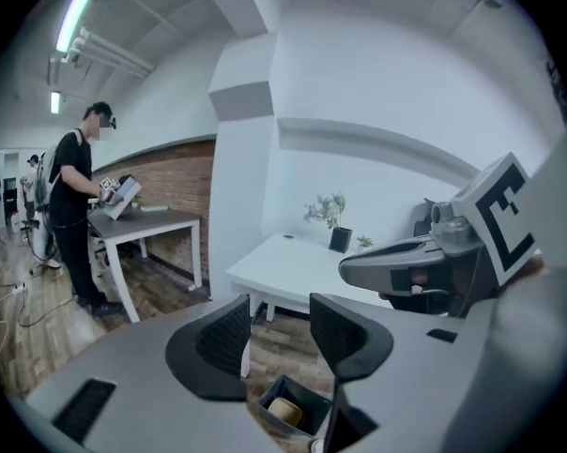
Need the closer of the surface at (x=206, y=166) and the surface at (x=285, y=141) to the camera.
Answer: The surface at (x=285, y=141)
Need the closer of the surface at (x=229, y=299) and the surface at (x=335, y=281) to the camera.
Answer: The surface at (x=229, y=299)
Need the closer of the surface at (x=312, y=224) and the surface at (x=258, y=133) to the camera.
Answer: The surface at (x=258, y=133)
Compute the depth of the surface at (x=265, y=162) in camera coordinates.
Answer: 31.7 inches
